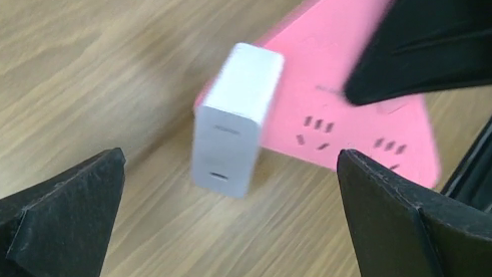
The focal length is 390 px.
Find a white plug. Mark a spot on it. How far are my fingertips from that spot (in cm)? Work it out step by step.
Where the fingertips would meet: pixel (230, 155), depth: about 14.9 cm
White plug: pixel (230, 114), depth: about 16.1 cm
Forward = object depth - fingertip depth = 16.1 - 14.9 = 1.2 cm
Right of the fingertips: about 0.0 cm
Down from the fingertips: about -1.5 cm
Straight-line distance = sqrt(forward^2 + right^2 + down^2) = sqrt(1.2^2 + 0.0^2 + (-1.5)^2) = 1.9 cm
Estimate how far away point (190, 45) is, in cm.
31.6
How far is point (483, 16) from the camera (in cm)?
16.0
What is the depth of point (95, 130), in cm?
27.4
